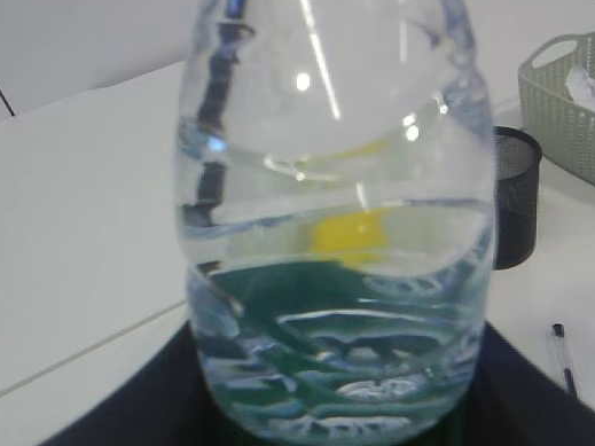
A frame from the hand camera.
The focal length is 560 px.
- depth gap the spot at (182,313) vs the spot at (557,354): 12.1 cm
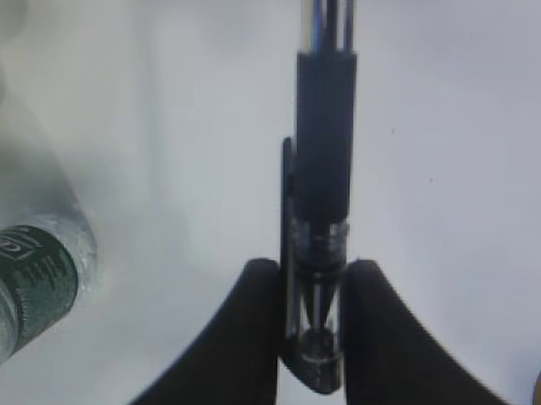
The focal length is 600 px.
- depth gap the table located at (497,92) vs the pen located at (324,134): 20.9 cm
